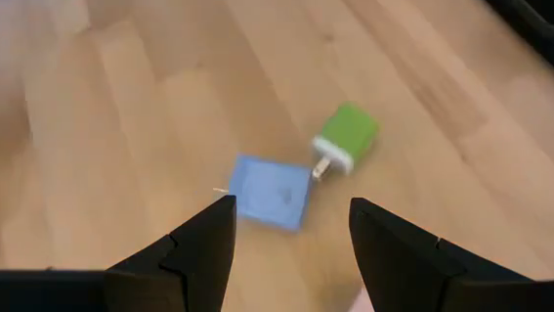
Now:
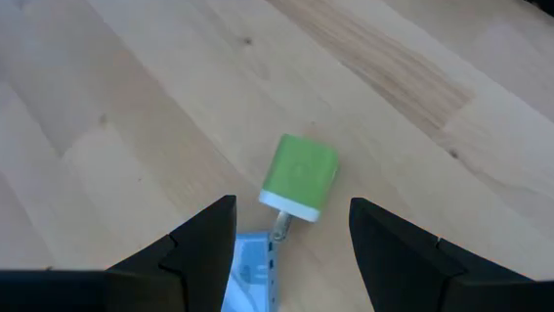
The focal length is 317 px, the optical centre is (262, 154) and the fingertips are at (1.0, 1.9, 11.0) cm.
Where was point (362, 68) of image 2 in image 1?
[410, 79]
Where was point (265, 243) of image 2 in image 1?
[307, 177]
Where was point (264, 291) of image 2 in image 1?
[298, 212]
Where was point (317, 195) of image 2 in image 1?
[355, 149]
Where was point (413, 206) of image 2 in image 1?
[423, 188]
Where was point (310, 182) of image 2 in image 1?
[354, 138]
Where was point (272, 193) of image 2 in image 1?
[323, 138]
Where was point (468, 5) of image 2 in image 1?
[506, 58]
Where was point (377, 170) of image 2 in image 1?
[402, 154]
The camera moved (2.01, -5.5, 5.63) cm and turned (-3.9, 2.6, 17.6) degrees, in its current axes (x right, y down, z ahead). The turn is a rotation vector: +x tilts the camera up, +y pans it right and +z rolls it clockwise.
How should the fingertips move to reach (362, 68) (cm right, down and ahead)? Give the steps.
Same point in image 1: (410, 79)
Lens distortion: small
Corrected for the turn = (410, 79) rotated by (3.9, -2.6, -17.6) degrees = (363, 18)
Disparity in y = 18 − 68 = -50 px
Pixels from centre = 18 − 154 = -136 px
Depth = (focal length × move down − pixels from centre × move ahead) / disparity = (317 × (-5.5) − (-136) × 5.63) / (-50) = (-1743.5 − (-765.68)) / (-50) = -977.82 / (-50) = 19.6 cm
Right of the camera = (x − centre x) × depth / focal length = (362 − 262) × 19.6 / 317 = 6.2 cm
Down from the camera = (y − centre y) × depth / focal length = (68 − 154) × 19.6 / 317 = -5.3 cm
From the fingertips = (right, down, depth) − fingertips = (6.2, -5.3, 19.6) − (1.0, 1.9, 11.0) = (5.2, -7.2, 8.6) cm
Would the fingertips close on that exact spot? no
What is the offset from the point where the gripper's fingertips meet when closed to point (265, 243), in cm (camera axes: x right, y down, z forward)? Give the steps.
Same point in image 1: (307, 177)
Lens distortion: small
Corrected for the turn = (307, 177) rotated by (3.9, -2.6, -17.6) degrees = (294, 143)
Disparity in y = 143 − 243 = -100 px
Pixels from centre = 143 − 154 = -11 px
Depth = (focal length × move down − pixels from centre × move ahead) / disparity = (317 × (-5.5) − (-11) × 5.63) / (-100) = (-1743.5 − (-61.93)) / (-100) = -1681.57 / (-100) = 16.8 cm
Right of the camera = (x − centre x) × depth / focal length = (265 − 262) × 16.8 / 317 = 0.2 cm
Down from the camera = (y − centre y) × depth / focal length = (243 − 154) × 16.8 / 317 = 4.7 cm
From the fingertips = (right, down, depth) − fingertips = (0.2, 4.7, 16.8) − (1.0, 1.9, 11.0) = (-0.8, 2.8, 5.8) cm
Would the fingertips close on that exact spot? no
